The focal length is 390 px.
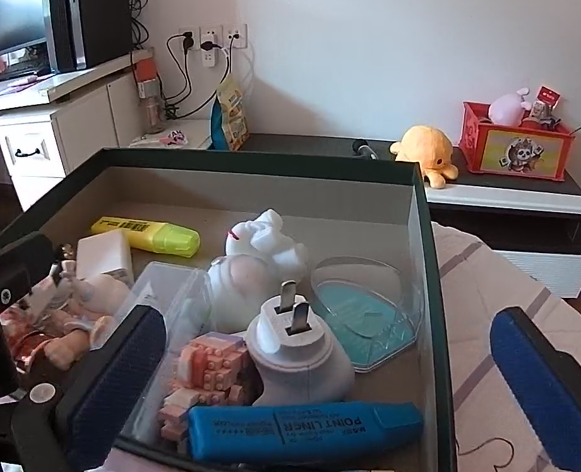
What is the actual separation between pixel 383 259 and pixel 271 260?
0.313 feet

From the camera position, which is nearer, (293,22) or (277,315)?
(277,315)

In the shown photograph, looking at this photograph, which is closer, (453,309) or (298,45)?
(453,309)

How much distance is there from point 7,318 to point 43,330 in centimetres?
2.2

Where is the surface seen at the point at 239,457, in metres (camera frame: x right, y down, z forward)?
(-0.018, 0.075, 0.116)

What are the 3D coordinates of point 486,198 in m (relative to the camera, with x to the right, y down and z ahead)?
(0.515, -0.092, 0.932)

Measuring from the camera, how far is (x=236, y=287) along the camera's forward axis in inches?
7.70

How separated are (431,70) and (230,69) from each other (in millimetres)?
668

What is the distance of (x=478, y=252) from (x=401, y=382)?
0.136 metres

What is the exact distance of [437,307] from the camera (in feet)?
0.541

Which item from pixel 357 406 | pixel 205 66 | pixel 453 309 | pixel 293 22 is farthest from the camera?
pixel 205 66

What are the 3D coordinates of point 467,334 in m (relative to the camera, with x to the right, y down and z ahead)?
(0.103, 0.060, 0.210)

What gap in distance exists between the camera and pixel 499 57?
101.3 cm

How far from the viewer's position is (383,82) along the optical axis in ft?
3.784

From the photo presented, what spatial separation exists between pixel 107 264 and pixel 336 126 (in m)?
1.138

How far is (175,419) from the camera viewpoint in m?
0.130

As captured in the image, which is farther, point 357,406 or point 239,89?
point 239,89

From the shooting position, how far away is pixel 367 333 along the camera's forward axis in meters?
0.210

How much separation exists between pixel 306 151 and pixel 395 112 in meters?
0.327

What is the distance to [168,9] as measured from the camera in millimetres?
1145

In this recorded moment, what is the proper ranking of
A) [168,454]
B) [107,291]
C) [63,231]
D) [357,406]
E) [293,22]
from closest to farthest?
[168,454] < [357,406] < [107,291] < [63,231] < [293,22]

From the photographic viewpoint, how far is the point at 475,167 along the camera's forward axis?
1.037 m

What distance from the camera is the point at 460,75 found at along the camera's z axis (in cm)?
108.0
